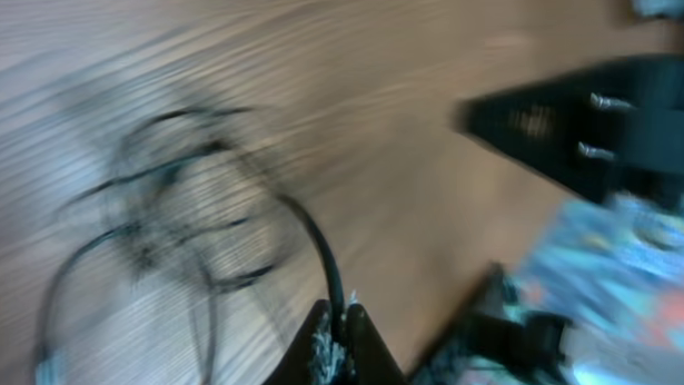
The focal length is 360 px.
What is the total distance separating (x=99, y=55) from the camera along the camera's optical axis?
27.5cm

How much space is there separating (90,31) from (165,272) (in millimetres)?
196

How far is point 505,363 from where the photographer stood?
0.459 meters

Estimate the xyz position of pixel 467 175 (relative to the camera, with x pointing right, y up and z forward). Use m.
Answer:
(0.195, 0.027, 0.558)

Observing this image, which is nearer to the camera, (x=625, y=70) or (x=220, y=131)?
(x=625, y=70)

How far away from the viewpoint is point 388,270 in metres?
0.460

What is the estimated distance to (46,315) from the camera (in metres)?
0.259

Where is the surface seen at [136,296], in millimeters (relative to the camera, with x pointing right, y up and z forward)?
(-167, -84, 292)

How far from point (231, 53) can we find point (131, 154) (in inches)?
5.01

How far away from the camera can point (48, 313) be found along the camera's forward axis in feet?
0.852

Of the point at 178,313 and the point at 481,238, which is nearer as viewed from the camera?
the point at 178,313

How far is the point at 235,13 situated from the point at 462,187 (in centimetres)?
38.8

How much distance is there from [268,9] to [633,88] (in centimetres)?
31.6

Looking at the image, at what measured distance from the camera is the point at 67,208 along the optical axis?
0.869 feet

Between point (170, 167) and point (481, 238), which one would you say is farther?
point (481, 238)

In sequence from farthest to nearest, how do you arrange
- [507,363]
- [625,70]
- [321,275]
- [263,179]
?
[507,363]
[321,275]
[263,179]
[625,70]

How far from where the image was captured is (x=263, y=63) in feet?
1.164

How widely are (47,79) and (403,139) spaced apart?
362mm

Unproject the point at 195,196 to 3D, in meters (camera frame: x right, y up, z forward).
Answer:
(-0.129, -0.003, 0.319)

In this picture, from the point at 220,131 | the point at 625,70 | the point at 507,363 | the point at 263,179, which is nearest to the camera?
the point at 625,70

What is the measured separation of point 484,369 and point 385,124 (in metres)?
0.356

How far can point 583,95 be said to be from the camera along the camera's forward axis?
16.3cm

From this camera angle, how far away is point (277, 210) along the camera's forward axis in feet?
1.203
